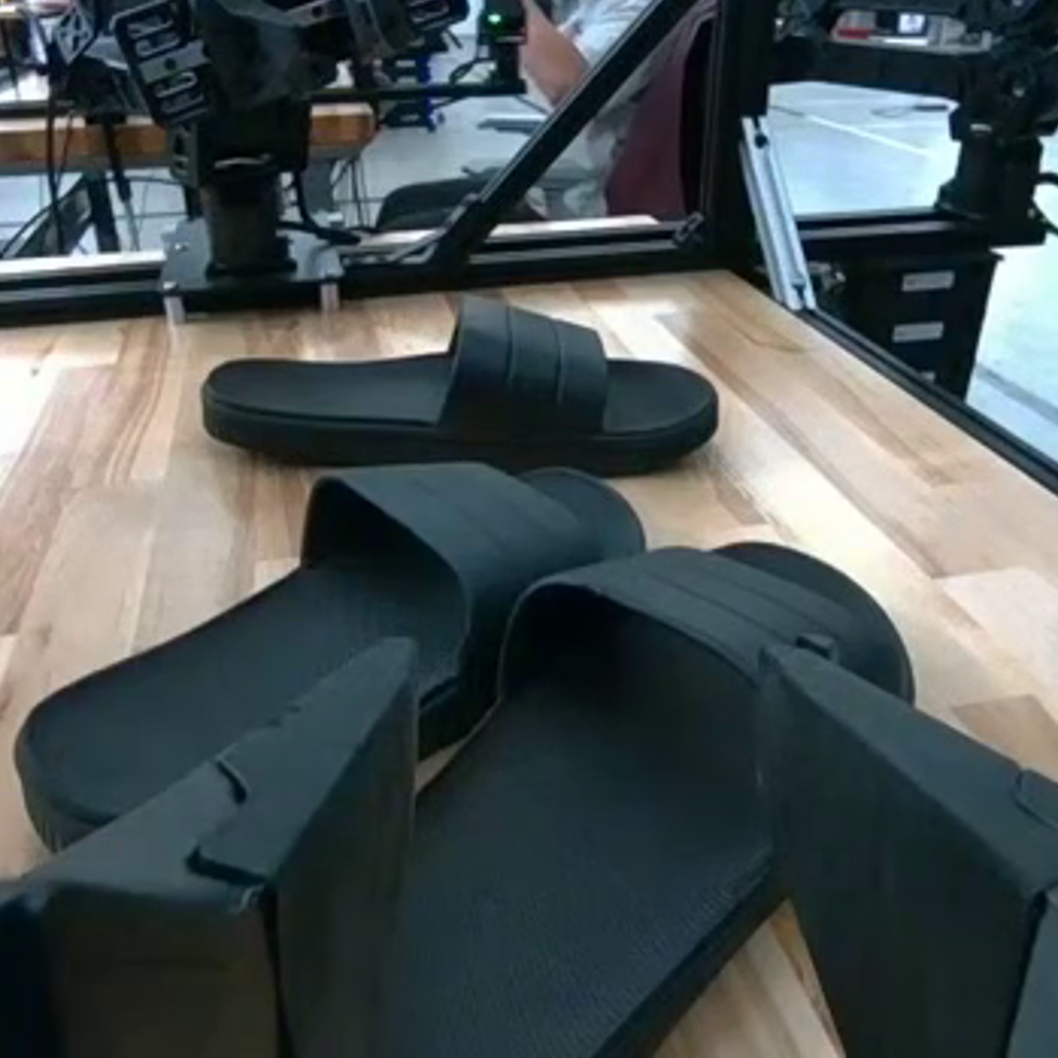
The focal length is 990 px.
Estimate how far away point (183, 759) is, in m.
0.282
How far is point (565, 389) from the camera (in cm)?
47.9
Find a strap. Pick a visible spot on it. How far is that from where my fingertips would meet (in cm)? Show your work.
Where the fingertips would meet: pixel (604, 692), depth ≈ 11.0 cm
Strap: pixel (529, 359), depth ≈ 48.2 cm
Forward = object depth - fingertip depth = 48.2 - 11.0 = 37.2 cm
Right of the fingertips ≈ -0.2 cm
Down from the fingertips ≈ -9.8 cm
Distance = sqrt(forward^2 + right^2 + down^2) = sqrt(37.2^2 + (-0.2)^2 + (-9.8)^2) = 38.5 cm
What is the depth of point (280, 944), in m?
0.061
